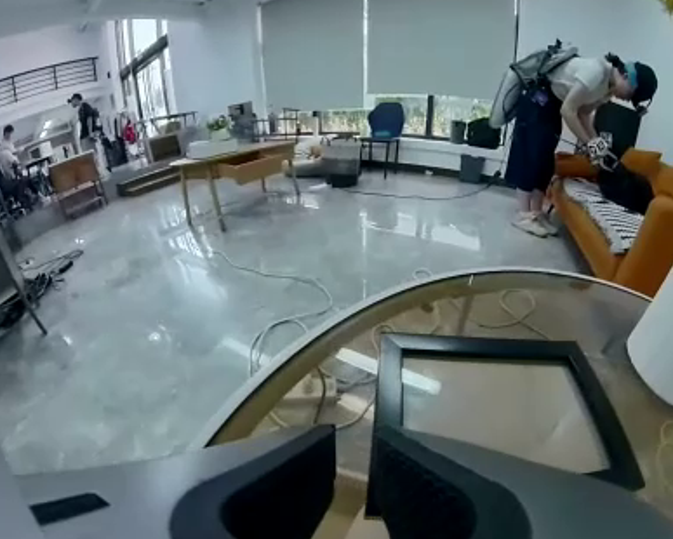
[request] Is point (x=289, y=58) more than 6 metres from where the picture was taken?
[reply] no
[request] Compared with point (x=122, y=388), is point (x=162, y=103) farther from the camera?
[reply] yes
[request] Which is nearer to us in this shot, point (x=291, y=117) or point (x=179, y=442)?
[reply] point (x=179, y=442)
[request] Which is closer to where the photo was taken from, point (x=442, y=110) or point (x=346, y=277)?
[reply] point (x=346, y=277)
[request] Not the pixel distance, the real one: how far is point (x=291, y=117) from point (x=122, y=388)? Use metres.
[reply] 4.08 metres
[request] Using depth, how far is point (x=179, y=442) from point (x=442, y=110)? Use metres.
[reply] 3.60 metres
